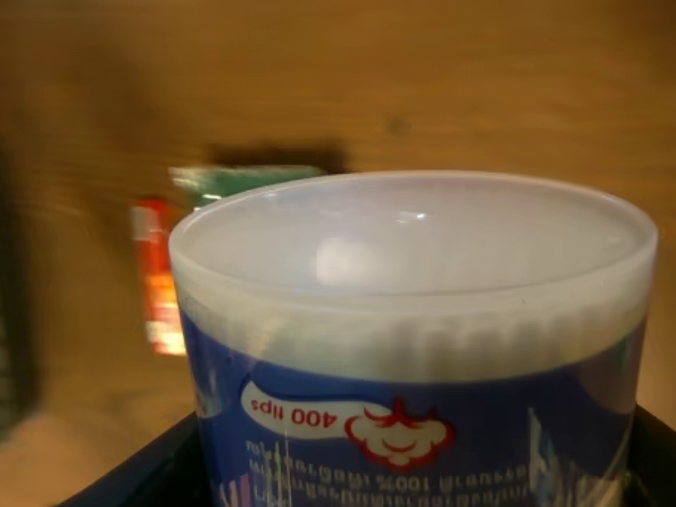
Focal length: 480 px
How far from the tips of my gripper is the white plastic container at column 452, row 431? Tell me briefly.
The white plastic container at column 452, row 431 sits 53 mm from the gripper's fingertips.
